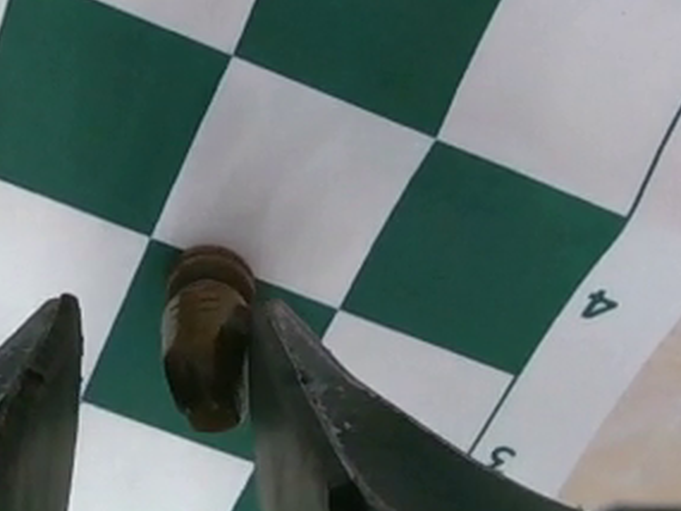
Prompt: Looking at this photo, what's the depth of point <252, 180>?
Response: About 6.4 inches.

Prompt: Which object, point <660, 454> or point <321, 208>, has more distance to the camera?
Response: Point <660, 454>.

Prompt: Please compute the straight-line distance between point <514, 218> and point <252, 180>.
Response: About 1.8 inches.

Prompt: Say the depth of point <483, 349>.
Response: About 7.2 inches.

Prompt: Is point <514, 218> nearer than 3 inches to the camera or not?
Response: No.

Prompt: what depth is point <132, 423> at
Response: About 7.1 inches.

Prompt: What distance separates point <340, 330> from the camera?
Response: About 7.0 inches.

